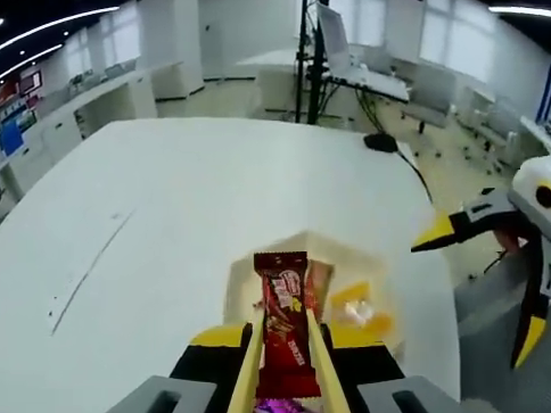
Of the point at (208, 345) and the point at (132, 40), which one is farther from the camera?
The point at (132, 40)
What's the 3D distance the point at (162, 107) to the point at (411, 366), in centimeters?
413.4 cm
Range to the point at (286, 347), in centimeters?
10.2 cm
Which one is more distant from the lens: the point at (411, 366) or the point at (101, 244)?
The point at (101, 244)
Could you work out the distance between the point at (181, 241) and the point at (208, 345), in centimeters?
30.4 cm
